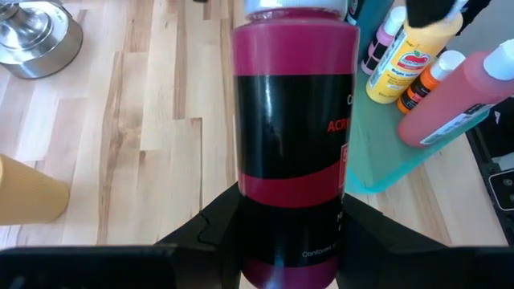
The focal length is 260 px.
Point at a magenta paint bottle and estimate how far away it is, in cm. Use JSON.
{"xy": [293, 120], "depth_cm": 6.1}
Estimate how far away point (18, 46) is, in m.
0.38
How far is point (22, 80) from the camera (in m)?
0.40
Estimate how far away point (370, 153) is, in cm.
34.7
